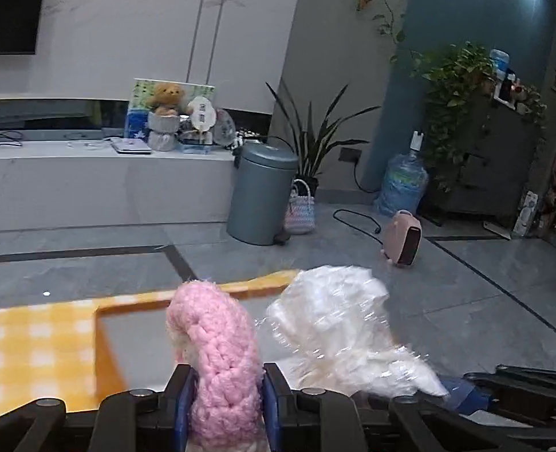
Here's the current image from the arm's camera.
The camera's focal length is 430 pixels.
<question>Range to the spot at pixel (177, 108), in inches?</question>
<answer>around 71.8 inches</answer>
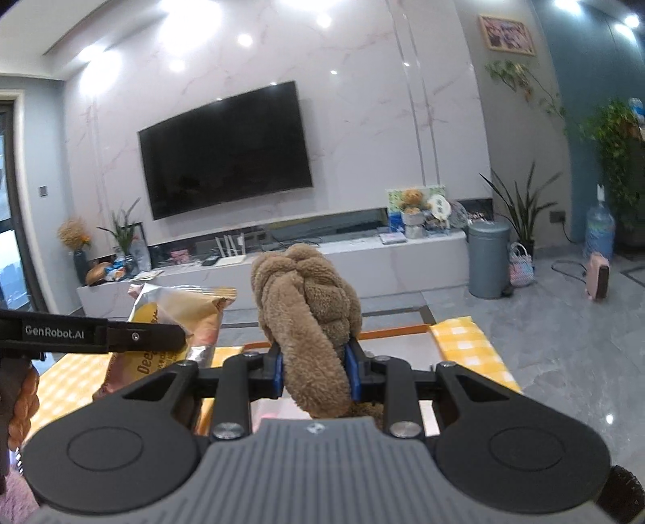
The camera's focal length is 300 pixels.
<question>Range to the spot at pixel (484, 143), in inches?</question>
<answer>around 64.6 inches</answer>
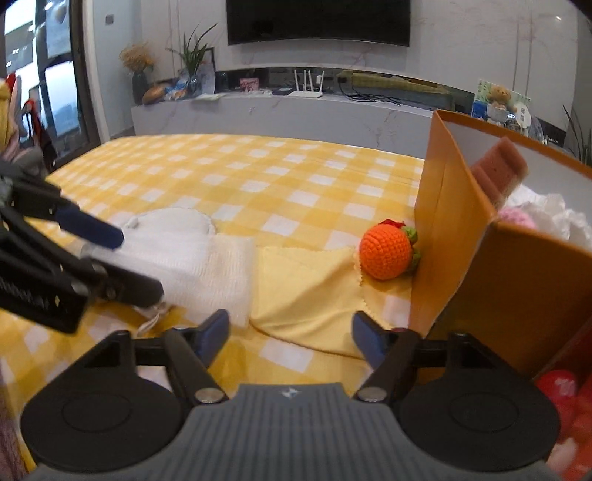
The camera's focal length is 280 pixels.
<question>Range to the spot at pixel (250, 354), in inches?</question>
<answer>around 6.5 inches</answer>
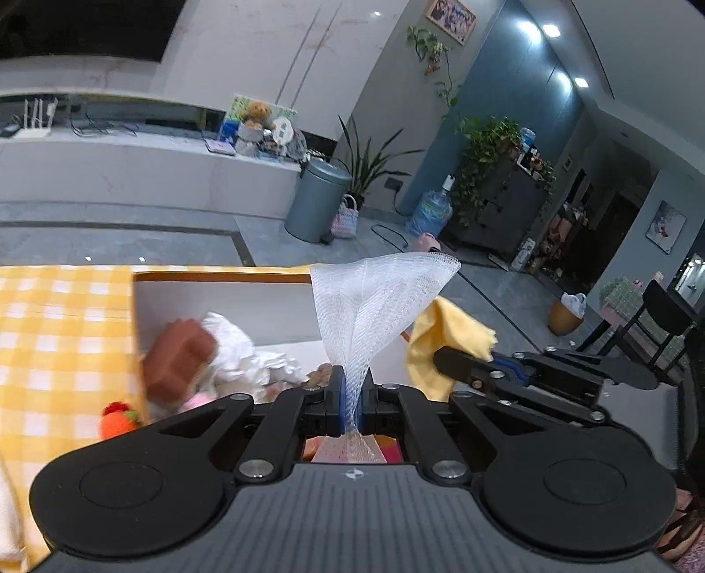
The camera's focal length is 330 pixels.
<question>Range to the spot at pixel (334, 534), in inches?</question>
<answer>around 1.8 inches</answer>
